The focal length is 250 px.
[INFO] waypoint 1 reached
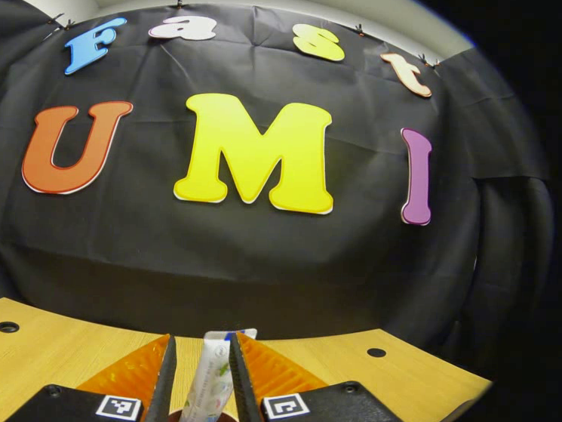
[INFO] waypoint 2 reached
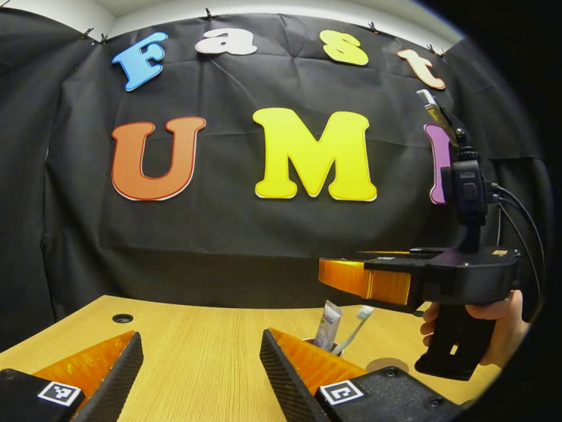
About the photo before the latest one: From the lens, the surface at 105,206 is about 387mm away.
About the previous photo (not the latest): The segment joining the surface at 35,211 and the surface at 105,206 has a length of 181mm.
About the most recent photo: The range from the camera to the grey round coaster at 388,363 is 308mm.
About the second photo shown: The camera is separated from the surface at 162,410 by 164mm.
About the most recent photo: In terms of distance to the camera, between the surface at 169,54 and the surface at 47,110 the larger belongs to the surface at 169,54.
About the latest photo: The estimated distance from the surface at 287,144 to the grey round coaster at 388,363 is 610mm.
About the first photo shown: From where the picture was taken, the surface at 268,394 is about 68mm away.
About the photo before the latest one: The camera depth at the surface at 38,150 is 329mm.
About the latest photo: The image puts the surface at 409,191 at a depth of 681mm.
